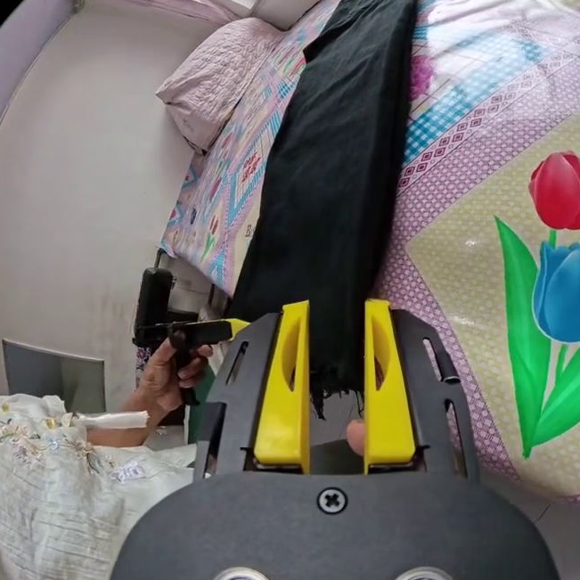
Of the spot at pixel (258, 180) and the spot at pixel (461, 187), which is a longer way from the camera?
spot at pixel (258, 180)

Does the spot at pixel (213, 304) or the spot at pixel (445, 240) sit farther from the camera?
spot at pixel (213, 304)

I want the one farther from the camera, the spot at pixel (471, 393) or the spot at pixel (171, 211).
spot at pixel (171, 211)

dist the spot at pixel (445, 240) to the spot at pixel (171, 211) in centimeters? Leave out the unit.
244.7

